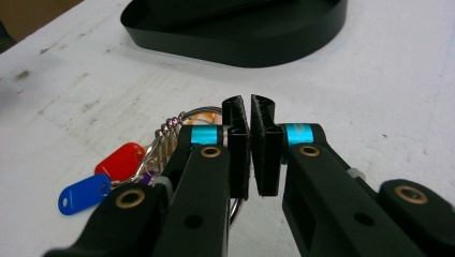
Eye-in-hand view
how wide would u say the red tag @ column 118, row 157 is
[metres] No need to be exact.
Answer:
0.03m
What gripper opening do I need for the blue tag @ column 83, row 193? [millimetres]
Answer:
21mm
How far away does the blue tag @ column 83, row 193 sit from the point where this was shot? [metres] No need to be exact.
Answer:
0.17m
